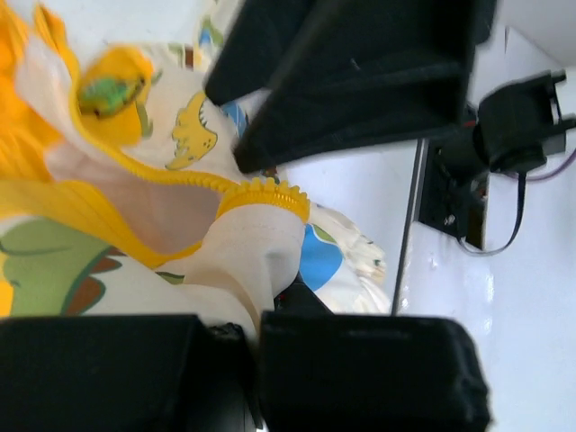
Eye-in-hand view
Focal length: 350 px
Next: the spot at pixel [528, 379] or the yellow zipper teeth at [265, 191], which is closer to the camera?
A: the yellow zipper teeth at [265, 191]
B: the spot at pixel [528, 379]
A

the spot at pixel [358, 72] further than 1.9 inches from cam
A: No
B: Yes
B

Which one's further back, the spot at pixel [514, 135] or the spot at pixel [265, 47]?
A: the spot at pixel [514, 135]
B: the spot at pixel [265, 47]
A

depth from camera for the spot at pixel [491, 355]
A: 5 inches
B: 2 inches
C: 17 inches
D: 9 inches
C

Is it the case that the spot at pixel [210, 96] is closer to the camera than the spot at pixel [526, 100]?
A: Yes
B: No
A

